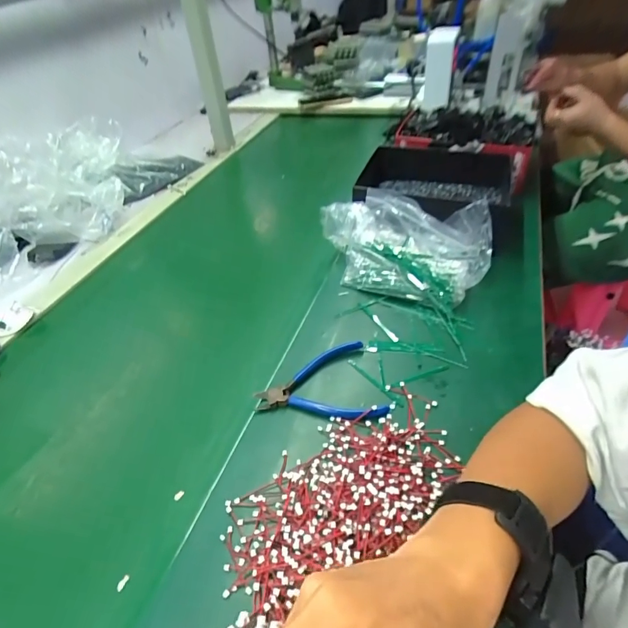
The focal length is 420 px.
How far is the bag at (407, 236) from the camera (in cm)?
59.2
